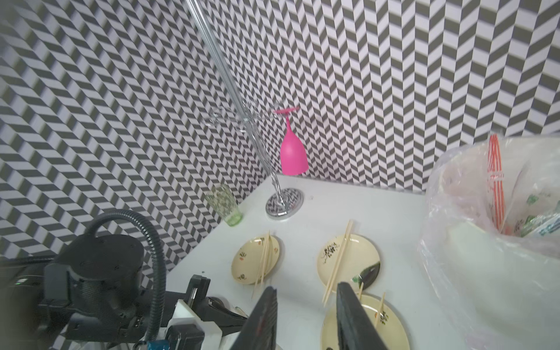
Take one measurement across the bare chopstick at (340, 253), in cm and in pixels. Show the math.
Real size: about 23.1 cm
Endpoints: (323, 304), (352, 220)
Apparent size = sqrt((352 - 323)^2 + (304 - 220)^2) = 89 px
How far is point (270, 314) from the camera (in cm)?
8.0
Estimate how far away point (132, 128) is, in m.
0.601
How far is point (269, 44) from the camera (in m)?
0.583
